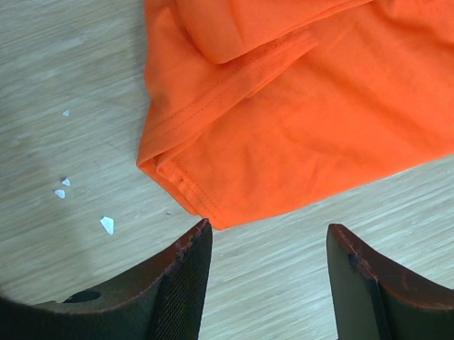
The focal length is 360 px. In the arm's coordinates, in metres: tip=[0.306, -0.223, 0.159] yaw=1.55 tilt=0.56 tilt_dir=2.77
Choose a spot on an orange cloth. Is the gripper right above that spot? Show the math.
Orange cloth: at (307, 79)
Where the gripper would land: (235, 145)
Offset right in the image ≈ 0.054 m
Offset up in the image ≈ 0.047 m
Image right, in the arm's axes = (cos(yaw), sin(yaw)) = (cos(1.55), sin(1.55)) = (0.021, 1.000)
Image up, in the arm's axes = (-sin(yaw), cos(yaw)) = (-1.000, 0.021)
Move = offset right × image right + offset up × image up = 0.054 × (0.021, 1.000) + 0.047 × (-1.000, 0.021) = (-0.046, 0.055) m
Goal = tip + move = (0.306, -0.223) + (-0.046, 0.055) = (0.260, -0.168) m
Distance to move = √((-0.046)² + 0.055²) = 0.072 m
Lined up (within 0.02 m)? 0.072 ≥ 0.02, so no
